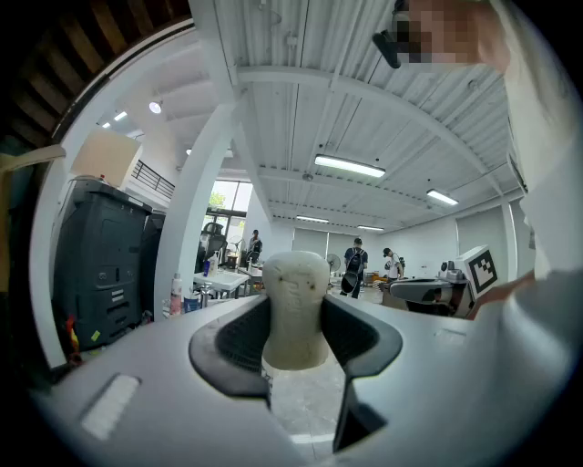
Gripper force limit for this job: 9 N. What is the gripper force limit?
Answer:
The gripper force limit is 9 N.
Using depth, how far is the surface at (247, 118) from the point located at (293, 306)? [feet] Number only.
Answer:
7.0
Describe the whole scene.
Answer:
A gripper with dark jaws holds an off-white object in the foreground of a bright, white workshop-like room. Large dark bins stand on the left, and tables and several people are further back. Long lights hang from the white ceiling, and a black-and-white square marker is visible on the right.
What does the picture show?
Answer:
A wide-angle view from a gripper holding a pale, rounded object in a large white room with a few people in the background.
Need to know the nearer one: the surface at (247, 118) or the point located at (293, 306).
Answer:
point located at (293, 306)
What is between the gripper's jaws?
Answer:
A pale, off-white object
